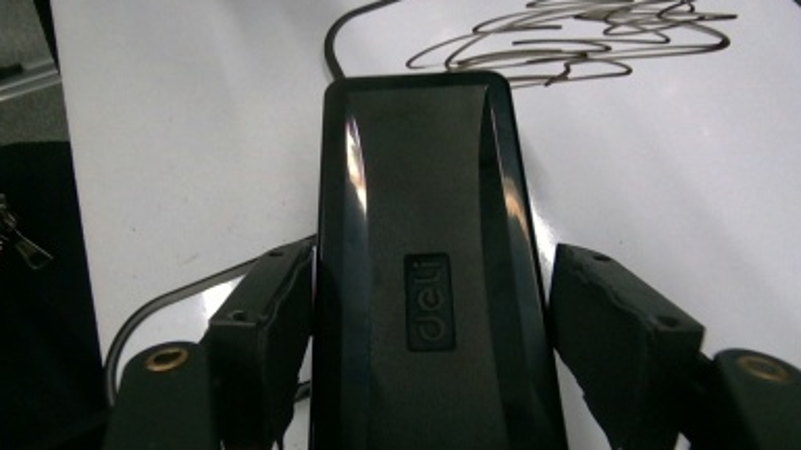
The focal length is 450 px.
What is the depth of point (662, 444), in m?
0.064
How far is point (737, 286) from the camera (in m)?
0.120
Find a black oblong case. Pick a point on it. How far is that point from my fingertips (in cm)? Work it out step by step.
Where the fingertips would meet: at (421, 274), depth: about 11.2 cm
Black oblong case: at (437, 407), depth: about 7.6 cm
Forward = object depth - fingertip depth = 7.6 - 11.2 = -3.6 cm
Right of the fingertips: about 0.0 cm
Down from the fingertips: about 2.0 cm
Distance = sqrt(forward^2 + right^2 + down^2) = sqrt((-3.6)^2 + 0.0^2 + 2.0^2) = 4.1 cm
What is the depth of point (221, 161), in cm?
15.1
